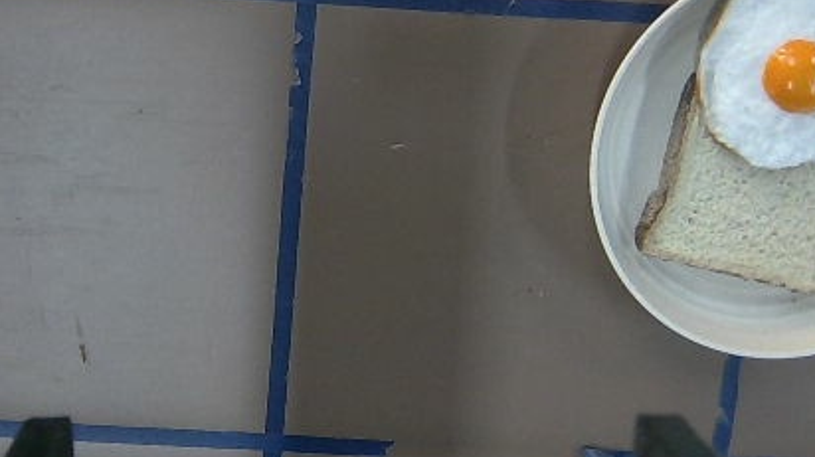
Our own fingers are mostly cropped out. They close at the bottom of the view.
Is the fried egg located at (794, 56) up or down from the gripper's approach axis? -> Up
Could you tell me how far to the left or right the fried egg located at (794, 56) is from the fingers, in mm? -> Right: 226 mm
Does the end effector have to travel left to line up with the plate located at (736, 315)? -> No
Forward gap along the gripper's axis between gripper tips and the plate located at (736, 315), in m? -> 0.30 m
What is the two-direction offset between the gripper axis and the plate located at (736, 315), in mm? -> Right: 219 mm / down: 80 mm
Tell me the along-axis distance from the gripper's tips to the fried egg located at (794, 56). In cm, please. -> 27 cm
